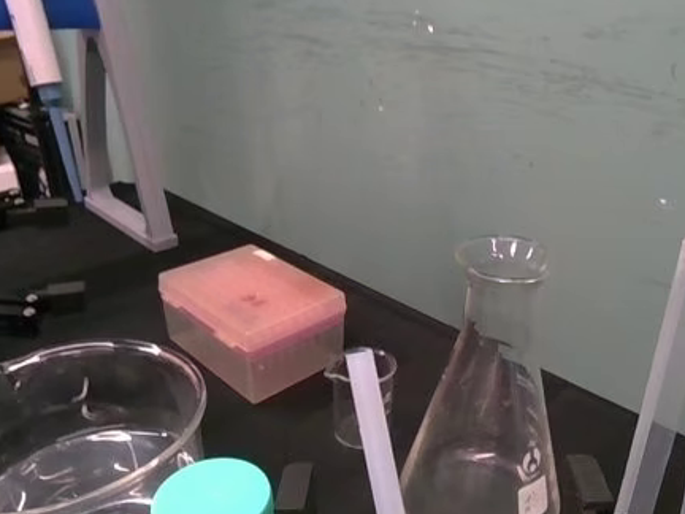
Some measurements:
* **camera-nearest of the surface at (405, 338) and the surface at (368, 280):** surface at (405, 338)
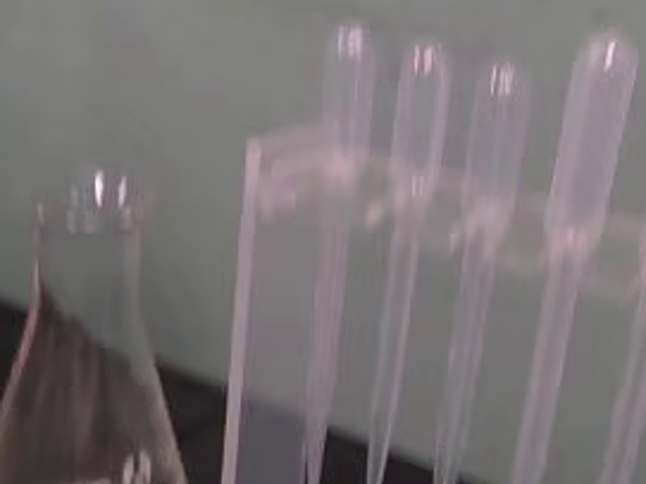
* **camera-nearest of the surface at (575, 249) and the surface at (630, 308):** surface at (575, 249)
